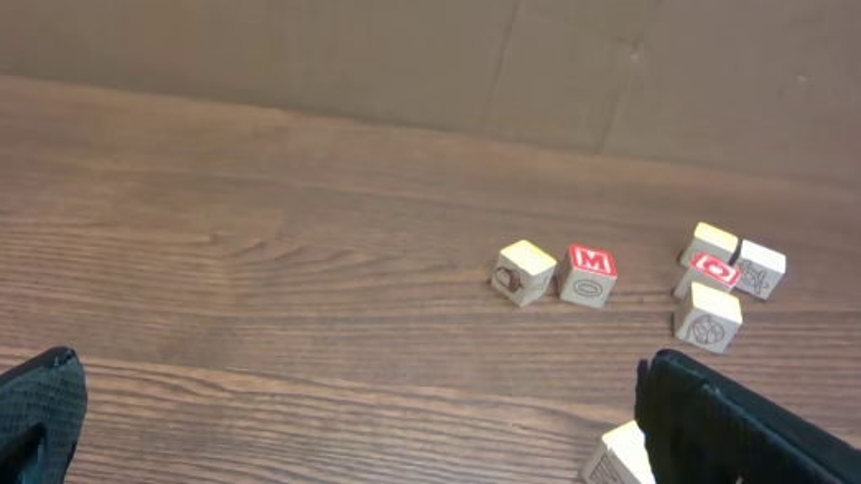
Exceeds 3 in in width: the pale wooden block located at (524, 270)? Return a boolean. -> False
